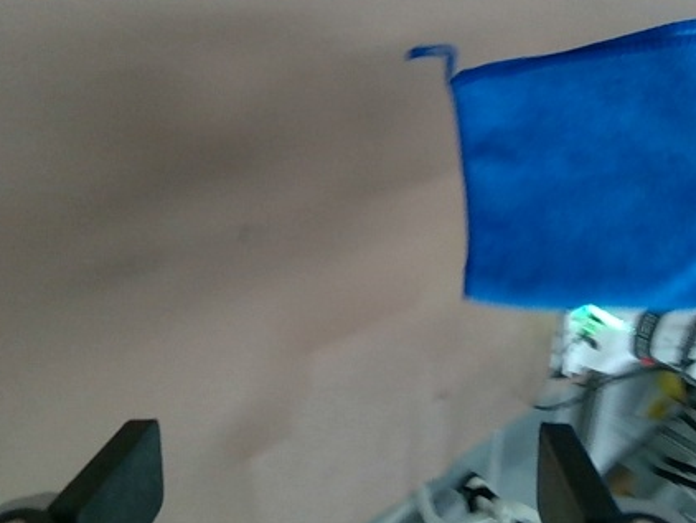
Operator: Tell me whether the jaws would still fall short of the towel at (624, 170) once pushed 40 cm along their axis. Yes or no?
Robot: No.
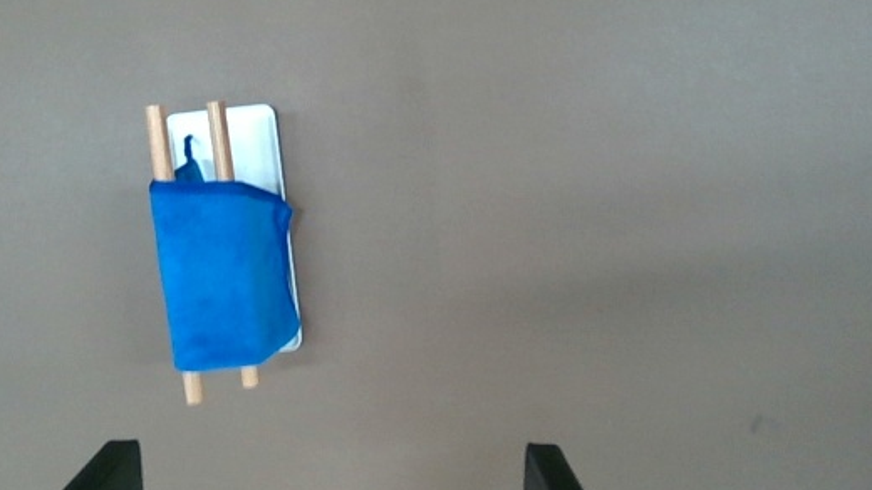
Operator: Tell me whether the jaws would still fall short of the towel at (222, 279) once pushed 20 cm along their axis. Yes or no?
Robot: Yes.
